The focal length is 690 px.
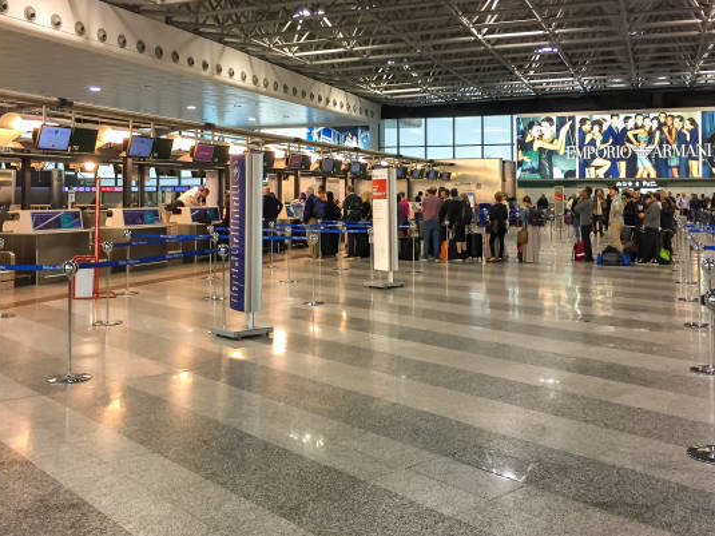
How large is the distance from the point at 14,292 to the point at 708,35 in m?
23.7

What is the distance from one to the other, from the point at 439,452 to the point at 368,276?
1033 centimetres

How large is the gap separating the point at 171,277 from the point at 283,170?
9.42m

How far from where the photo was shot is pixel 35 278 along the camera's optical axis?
13.1 metres

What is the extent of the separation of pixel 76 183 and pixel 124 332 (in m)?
22.8

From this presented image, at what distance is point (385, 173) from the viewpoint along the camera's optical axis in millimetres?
11924

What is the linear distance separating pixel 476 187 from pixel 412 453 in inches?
1332

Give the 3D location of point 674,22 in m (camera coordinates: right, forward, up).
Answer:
(9.89, 21.64, 7.68)

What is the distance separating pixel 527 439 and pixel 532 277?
9965 millimetres

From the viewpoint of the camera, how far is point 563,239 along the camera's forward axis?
92.8ft

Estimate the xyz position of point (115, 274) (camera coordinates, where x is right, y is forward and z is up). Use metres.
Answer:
(-5.26, 15.01, -0.15)

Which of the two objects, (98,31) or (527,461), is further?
(98,31)

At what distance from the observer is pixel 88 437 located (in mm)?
4577

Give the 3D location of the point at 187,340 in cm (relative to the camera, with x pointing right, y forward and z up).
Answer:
(-193, 784, -82)

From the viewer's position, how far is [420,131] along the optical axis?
41.4 meters

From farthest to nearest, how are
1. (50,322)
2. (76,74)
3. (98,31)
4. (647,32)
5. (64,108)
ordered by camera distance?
(647,32)
(76,74)
(98,31)
(64,108)
(50,322)

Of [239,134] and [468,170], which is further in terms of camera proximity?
[468,170]

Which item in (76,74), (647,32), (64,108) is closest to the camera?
(64,108)

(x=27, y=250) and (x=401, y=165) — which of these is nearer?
(x=27, y=250)

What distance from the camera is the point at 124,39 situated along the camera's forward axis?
17690 millimetres

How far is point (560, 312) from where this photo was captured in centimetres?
973

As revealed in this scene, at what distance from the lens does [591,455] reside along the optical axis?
428 centimetres

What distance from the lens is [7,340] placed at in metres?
7.76
